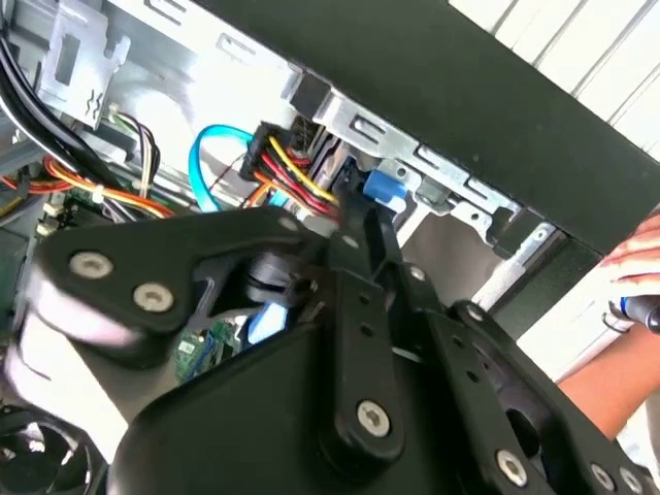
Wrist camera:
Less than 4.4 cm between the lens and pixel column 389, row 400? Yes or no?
No
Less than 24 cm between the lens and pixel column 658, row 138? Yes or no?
No
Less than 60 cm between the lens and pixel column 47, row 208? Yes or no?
Yes
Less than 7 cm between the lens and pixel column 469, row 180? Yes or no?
No
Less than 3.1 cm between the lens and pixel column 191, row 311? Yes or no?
No
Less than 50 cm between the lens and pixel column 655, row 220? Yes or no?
Yes
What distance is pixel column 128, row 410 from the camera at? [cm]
6.2
